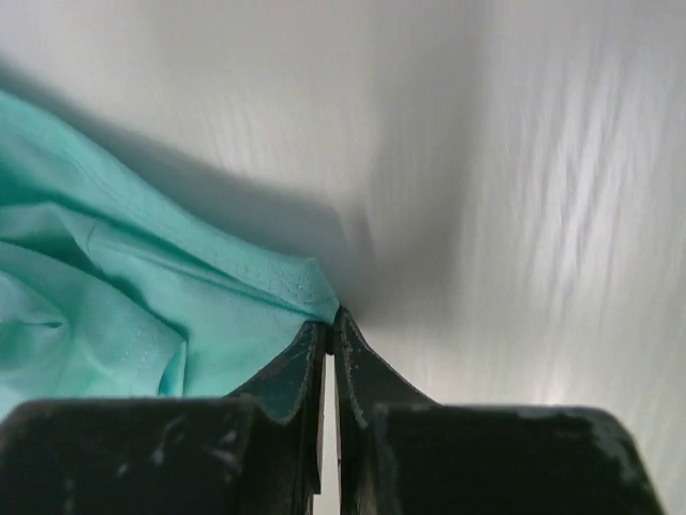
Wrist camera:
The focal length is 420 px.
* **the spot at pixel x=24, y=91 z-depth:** 14.0 cm
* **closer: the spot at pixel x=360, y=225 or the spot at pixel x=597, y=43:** The spot at pixel x=597, y=43
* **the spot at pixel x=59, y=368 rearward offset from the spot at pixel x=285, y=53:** 4.6 cm
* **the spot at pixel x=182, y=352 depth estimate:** 15.4 cm
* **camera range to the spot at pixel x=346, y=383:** 8.4 cm
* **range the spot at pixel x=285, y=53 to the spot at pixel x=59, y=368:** 14.1 cm
